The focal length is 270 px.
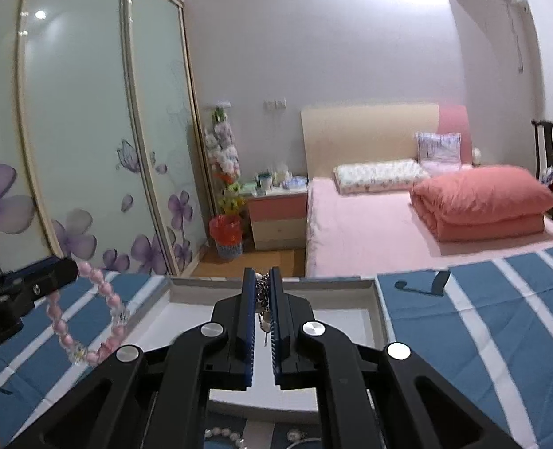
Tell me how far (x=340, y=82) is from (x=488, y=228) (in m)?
1.585

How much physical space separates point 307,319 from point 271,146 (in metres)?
2.226

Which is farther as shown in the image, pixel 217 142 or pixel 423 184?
pixel 217 142

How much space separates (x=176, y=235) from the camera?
1799 millimetres

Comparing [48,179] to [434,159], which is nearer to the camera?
[48,179]

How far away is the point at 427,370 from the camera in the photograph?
0.196 feet

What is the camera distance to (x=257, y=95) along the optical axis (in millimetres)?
2066

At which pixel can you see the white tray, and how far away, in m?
(373,305), 0.345 m

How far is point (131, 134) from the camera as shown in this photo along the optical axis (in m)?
1.370

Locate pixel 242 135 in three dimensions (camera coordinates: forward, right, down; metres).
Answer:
(2.207, -0.284, -0.743)

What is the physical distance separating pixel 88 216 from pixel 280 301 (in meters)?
1.283

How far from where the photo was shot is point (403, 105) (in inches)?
73.88

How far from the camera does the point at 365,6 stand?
164.4 centimetres

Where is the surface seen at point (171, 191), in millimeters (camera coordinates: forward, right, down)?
(1775, -720, -223)

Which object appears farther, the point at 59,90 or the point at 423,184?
the point at 423,184

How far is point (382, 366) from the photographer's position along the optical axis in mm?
68

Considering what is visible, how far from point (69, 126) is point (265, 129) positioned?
5.099 feet

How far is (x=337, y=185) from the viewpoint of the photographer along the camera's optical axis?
74.93 inches

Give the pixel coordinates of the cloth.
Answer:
(507, 318)
